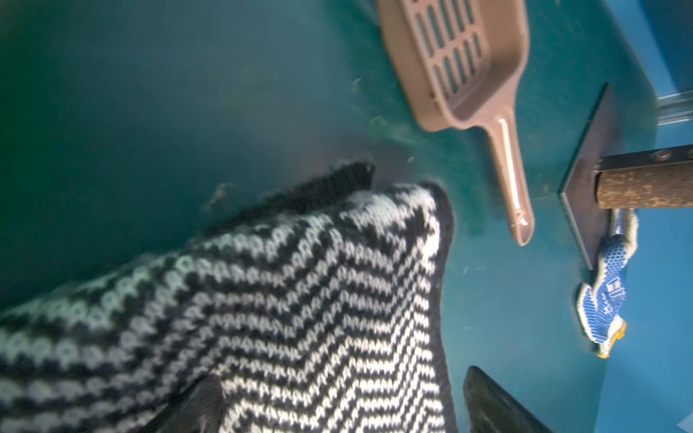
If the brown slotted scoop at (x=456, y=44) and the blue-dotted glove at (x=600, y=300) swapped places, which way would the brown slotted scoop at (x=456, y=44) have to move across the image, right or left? right
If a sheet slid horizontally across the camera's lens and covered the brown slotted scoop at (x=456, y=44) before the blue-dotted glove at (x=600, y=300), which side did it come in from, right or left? left
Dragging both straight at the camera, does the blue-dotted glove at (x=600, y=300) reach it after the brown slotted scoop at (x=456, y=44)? yes
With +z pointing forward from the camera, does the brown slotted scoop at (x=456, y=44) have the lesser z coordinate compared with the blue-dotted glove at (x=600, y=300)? yes
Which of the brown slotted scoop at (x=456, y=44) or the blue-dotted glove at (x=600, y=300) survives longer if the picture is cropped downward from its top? the blue-dotted glove
